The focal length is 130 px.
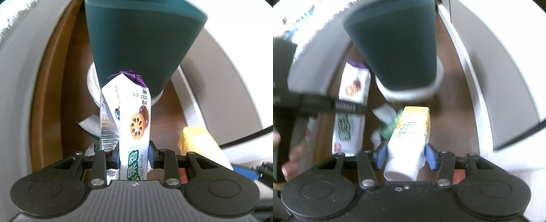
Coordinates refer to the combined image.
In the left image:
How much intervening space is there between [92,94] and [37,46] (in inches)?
9.56

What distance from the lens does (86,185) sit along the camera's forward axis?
5.7 cm

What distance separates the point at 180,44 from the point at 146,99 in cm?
15.6

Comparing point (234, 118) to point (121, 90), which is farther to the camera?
point (234, 118)

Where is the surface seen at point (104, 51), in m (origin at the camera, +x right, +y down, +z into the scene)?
(-0.051, -0.104, 0.192)

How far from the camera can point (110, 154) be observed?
103 mm

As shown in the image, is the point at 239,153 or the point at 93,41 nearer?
the point at 93,41

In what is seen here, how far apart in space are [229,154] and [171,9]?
1.486ft

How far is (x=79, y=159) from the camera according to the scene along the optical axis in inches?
3.22

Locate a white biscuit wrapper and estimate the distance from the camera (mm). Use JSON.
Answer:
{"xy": [131, 119], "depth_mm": 115}

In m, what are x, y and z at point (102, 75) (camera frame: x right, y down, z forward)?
(-0.068, -0.082, 0.255)

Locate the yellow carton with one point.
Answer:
[200, 142]

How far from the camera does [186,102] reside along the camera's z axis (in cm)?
55.5

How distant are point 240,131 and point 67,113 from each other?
669 mm

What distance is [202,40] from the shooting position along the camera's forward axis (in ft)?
1.223

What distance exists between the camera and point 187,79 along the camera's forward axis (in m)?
0.539

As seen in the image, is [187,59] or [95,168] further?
[187,59]

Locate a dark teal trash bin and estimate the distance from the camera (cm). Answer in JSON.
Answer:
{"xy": [141, 39], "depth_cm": 17.7}

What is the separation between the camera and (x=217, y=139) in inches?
15.76

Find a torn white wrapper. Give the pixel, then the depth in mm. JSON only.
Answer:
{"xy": [90, 126], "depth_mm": 509}

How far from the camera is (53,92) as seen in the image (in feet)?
1.081
